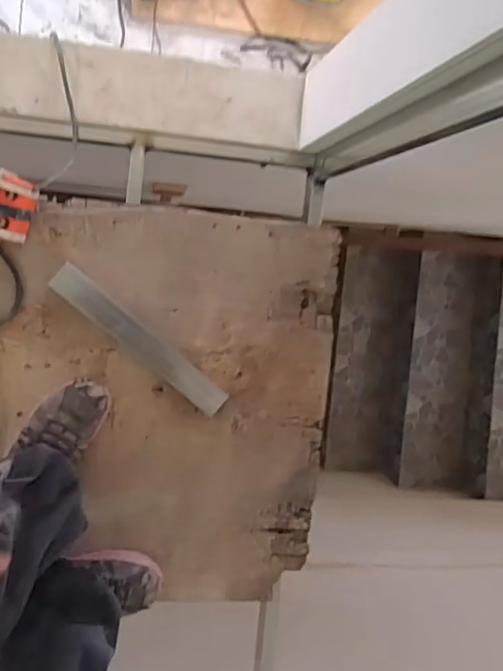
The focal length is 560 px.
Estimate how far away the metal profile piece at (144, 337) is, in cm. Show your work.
Edge pixels: (56, 273), (221, 408)
Physical size: about 36.8 cm
Size in the image = sqrt((221 - 56)^2 + (408 - 273)^2) = 213 px
Depth = focal length * physical size / size in the image = 560 * 36.8 / 213 = 96.8 cm
